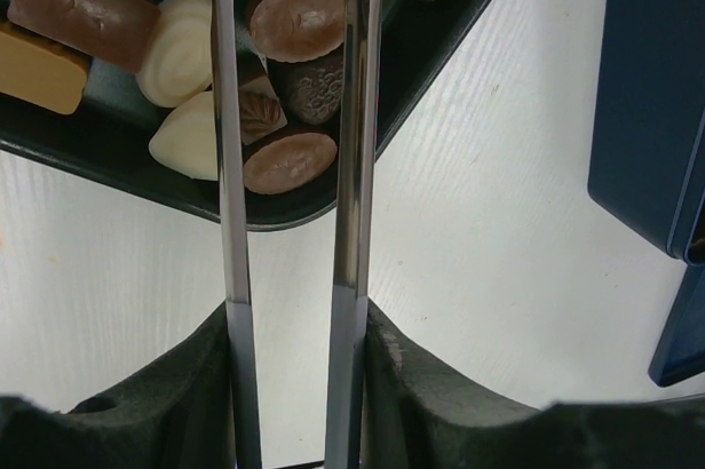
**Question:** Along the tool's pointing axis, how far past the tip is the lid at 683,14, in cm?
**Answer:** 8.9

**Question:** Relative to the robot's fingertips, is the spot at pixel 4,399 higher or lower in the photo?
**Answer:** lower

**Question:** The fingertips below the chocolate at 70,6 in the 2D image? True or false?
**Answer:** true

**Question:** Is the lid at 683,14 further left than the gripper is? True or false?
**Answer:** false

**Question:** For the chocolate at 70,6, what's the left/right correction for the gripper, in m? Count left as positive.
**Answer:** 0.062

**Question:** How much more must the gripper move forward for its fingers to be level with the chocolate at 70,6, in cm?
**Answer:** 5.4

